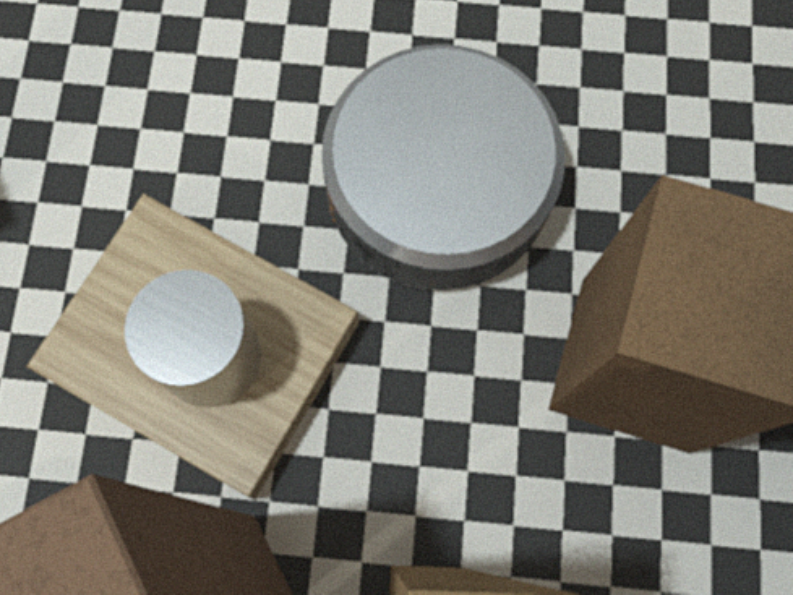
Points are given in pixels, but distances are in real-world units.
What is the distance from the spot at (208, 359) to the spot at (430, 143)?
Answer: 10.9 cm
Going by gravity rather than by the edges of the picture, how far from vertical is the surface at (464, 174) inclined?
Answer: 90°
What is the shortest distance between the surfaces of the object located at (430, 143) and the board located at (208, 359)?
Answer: 1.9 cm
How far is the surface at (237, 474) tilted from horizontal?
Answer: 0°
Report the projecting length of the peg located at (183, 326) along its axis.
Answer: 4.5 cm
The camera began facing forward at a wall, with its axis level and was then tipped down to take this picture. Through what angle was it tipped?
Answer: 75°
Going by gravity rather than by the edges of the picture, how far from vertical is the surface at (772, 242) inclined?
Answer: 90°
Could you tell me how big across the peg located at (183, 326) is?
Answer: 3.5 cm
